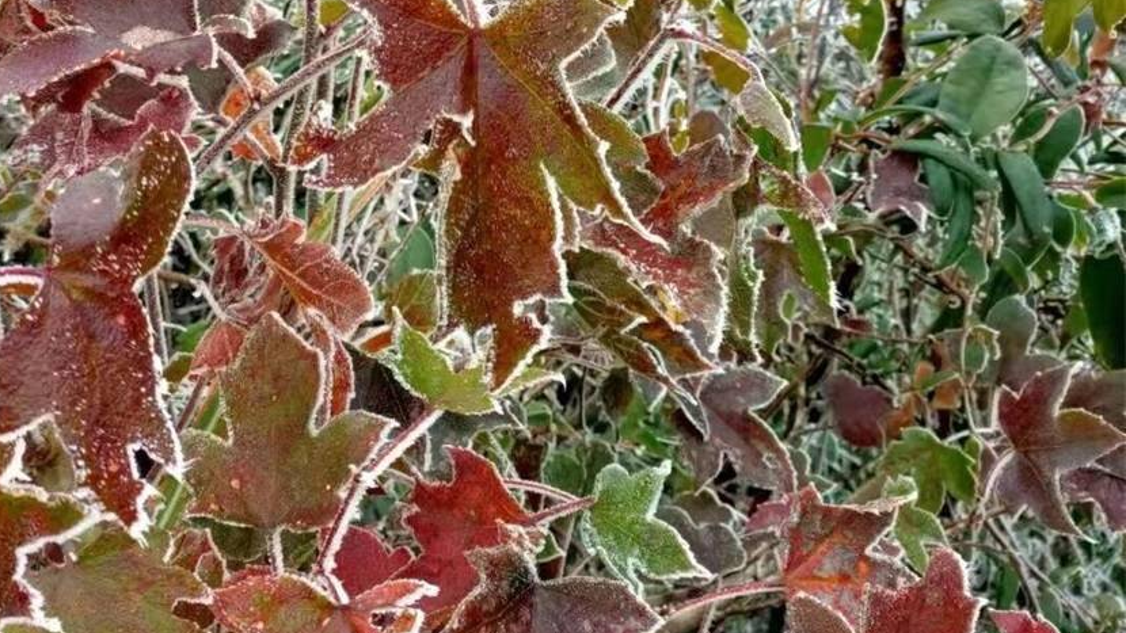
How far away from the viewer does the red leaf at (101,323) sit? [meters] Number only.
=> 0.336
